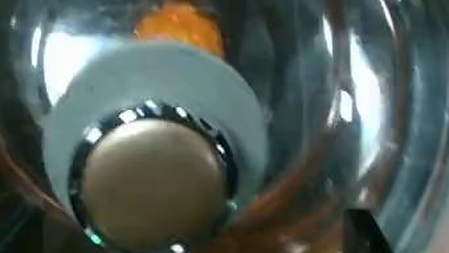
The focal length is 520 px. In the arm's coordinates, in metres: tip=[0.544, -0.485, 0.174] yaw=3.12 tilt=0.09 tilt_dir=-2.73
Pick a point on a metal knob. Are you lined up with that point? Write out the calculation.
Metal knob: pixel (151, 182)
Going straight down, the gripper lands at: (196, 217)
Gap right in the picture ≈ -0.010 m
Gap up in the picture ≈ 0.022 m
Picture right, in the arm's axes = (cos(yaw), sin(yaw)) = (cos(3.12), sin(3.12)) = (-1.000, 0.022)
Picture up, in the arm's axes = (-sin(yaw), cos(yaw)) = (-0.022, -1.000)
Move = gap right * picture right + gap up * picture up = -0.010 * (-1.000, 0.022) + 0.022 * (-0.022, -1.000) = (0.010, -0.022) m
Target = tip + move = (0.544, -0.485) + (0.010, -0.022) = (0.554, -0.507) m
Distance to move = sqrt(0.010^2 + (-0.022)^2) = 0.024 m
Lined up (within 0.02 m)? 0.024 >= 0.02, so no
